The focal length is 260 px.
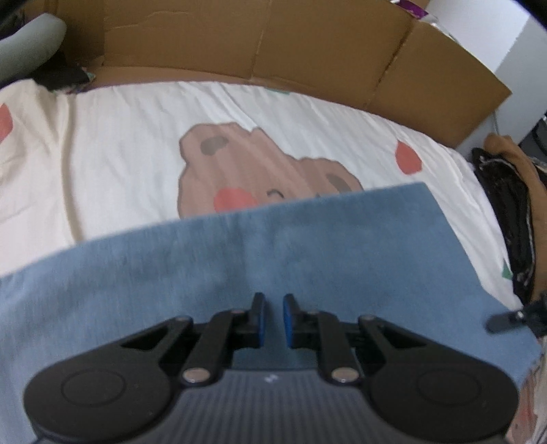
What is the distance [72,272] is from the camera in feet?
0.38

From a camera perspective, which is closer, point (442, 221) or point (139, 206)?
point (139, 206)

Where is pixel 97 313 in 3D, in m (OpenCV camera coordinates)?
(-0.099, 0.043, 0.115)

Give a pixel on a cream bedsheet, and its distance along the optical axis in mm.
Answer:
[119, 136], 213 mm

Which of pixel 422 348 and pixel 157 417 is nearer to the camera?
pixel 157 417

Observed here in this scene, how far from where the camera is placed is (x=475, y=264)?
247 mm

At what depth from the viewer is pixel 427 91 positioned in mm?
291

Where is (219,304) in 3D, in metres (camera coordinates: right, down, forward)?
(-0.029, 0.037, 0.138)

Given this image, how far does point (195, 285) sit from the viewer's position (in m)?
0.14

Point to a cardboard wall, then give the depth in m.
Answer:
(307,51), 0.302 m

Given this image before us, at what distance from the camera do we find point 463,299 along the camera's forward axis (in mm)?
191

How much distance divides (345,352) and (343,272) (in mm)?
114

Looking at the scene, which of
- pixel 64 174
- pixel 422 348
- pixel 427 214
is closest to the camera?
pixel 422 348

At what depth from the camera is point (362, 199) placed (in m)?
0.21

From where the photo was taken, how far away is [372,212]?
211 millimetres

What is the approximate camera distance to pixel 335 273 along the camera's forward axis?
0.18m

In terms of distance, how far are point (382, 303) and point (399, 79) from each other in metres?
0.34

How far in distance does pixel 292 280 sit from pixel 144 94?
0.29m

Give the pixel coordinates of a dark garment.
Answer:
(513, 211)

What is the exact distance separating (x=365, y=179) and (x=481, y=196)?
0.25 m
